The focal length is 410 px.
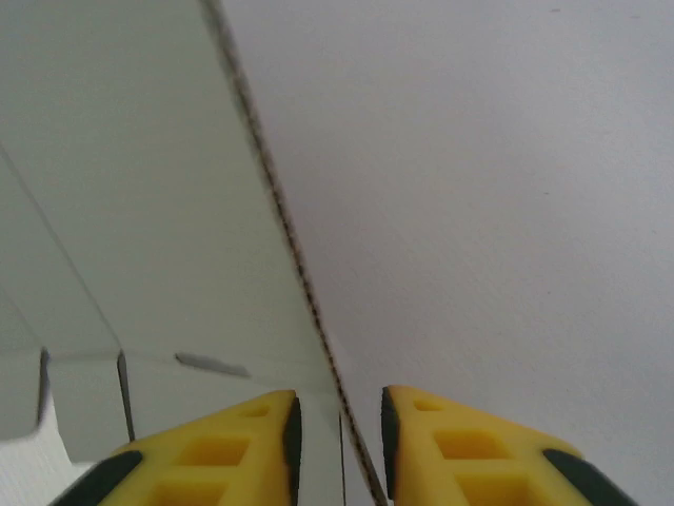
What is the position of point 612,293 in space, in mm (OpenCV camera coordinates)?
(96, 14, 143)

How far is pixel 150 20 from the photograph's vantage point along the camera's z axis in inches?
7.25

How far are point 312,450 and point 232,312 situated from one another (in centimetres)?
6.1

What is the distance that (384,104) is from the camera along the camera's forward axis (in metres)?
0.164

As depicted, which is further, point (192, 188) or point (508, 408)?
point (192, 188)

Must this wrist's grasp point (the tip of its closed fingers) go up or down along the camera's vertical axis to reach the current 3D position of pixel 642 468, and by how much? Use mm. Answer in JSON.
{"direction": "down", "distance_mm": 36}

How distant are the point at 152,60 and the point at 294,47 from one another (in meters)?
0.065

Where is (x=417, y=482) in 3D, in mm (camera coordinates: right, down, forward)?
(12, 35, 63)

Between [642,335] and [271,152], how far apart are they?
0.152 metres

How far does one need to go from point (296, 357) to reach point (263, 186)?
70mm

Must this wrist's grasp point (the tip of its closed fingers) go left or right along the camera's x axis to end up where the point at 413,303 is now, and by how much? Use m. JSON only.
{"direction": "right", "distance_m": 0.027}

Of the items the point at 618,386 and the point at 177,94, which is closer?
the point at 618,386

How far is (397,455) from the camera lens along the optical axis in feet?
0.268

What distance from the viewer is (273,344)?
0.161 m

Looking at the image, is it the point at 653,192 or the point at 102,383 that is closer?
the point at 653,192

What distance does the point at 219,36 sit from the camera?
178 mm

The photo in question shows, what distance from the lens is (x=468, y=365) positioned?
0.486ft

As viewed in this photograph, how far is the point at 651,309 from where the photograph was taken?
0.140 metres

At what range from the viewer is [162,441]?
68 millimetres

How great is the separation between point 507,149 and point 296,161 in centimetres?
8.2

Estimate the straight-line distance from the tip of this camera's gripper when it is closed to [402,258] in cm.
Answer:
7.4

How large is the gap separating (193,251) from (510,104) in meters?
0.138

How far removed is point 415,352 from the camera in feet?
0.497

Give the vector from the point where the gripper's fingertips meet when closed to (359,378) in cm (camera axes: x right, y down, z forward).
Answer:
(0.7, 1.2, 6.0)

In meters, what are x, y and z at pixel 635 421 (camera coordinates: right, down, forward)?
(0.100, 0.057, 0.137)
